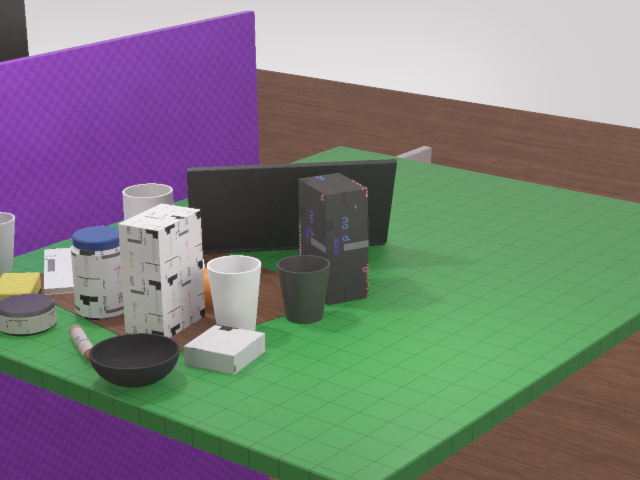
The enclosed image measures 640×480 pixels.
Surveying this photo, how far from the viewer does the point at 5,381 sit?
263.1cm

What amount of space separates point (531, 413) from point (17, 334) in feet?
6.62

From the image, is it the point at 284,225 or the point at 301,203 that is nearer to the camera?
the point at 301,203

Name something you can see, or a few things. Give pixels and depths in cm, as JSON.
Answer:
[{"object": "bowl", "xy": [134, 356], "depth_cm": 185.5}, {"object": "jar", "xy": [97, 273], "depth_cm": 198.2}]

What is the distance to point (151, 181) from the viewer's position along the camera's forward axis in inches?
111.58

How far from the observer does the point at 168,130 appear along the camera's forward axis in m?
2.84

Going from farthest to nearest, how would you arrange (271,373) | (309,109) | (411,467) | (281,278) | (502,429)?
1. (309,109)
2. (502,429)
3. (281,278)
4. (271,373)
5. (411,467)

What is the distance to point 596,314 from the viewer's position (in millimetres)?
2006

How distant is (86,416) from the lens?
2818 millimetres

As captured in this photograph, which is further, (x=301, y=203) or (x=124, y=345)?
(x=301, y=203)

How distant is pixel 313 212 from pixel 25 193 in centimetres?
75.9

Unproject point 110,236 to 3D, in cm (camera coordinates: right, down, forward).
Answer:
(-29.9, -0.5, 199.2)

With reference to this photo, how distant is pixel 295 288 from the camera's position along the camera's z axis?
1962mm

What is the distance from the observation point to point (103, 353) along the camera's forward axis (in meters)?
1.83

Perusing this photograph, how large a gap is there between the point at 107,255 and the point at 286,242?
38.8 centimetres

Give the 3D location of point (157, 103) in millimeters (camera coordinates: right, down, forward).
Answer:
(-327, -274, 2805)

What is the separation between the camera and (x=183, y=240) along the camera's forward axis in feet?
6.36

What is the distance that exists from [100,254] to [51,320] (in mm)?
117
